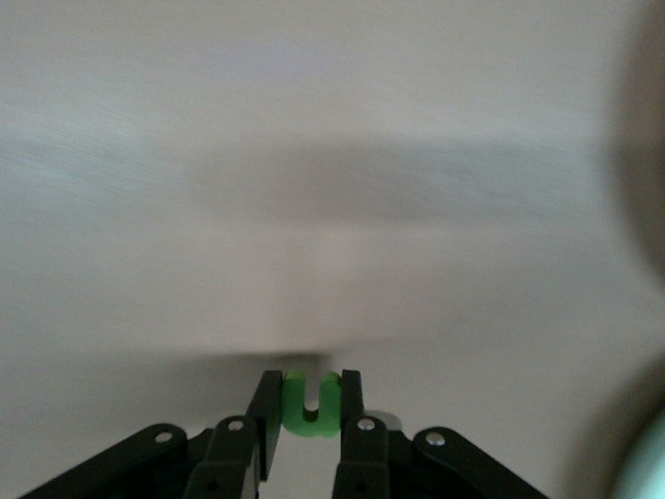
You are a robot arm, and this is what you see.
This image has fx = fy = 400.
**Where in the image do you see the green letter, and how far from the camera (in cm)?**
column 329, row 409, 15 centimetres

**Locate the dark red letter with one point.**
dark red letter not found

